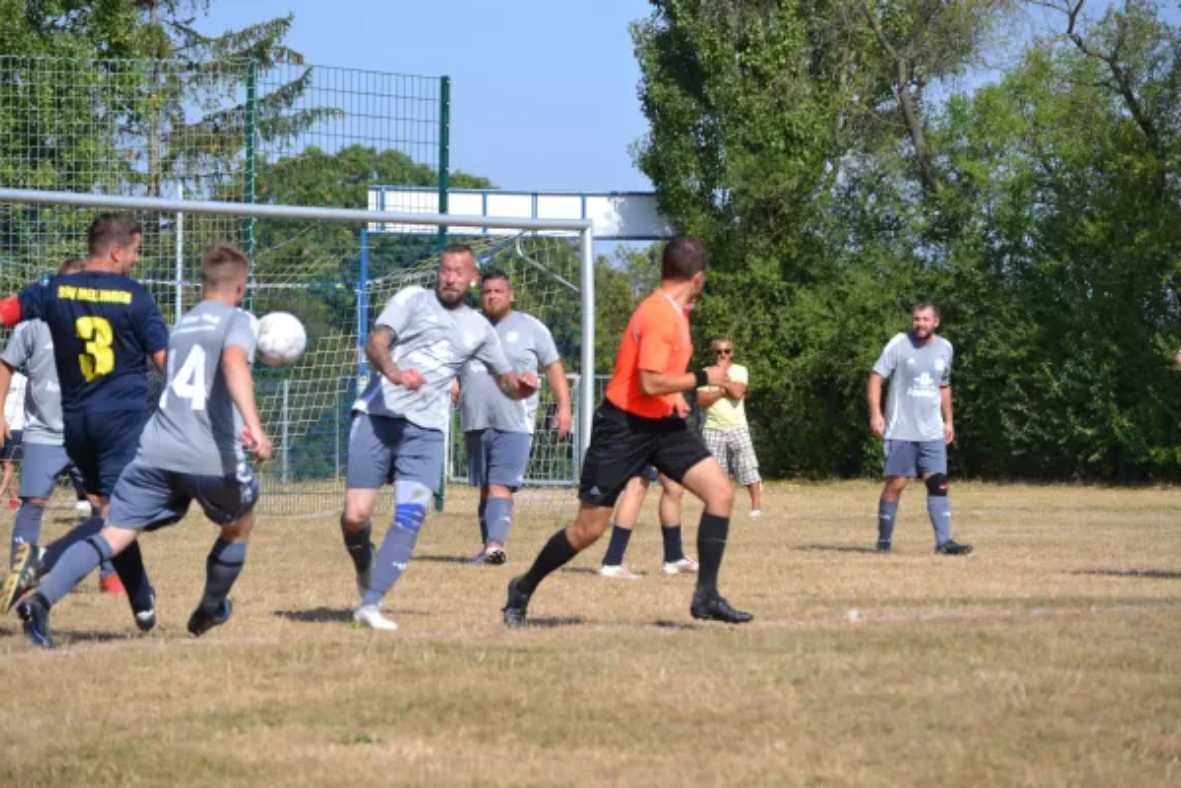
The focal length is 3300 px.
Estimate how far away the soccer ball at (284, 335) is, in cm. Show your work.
Opposite edges: (281, 311), (281, 366)
True size ≈ 25.8 cm
Apparent size = 366 - 311 = 55 px
Depth = focal length * true size / apparent size = 3300 * 25.8 / 55 = 1548.0 cm
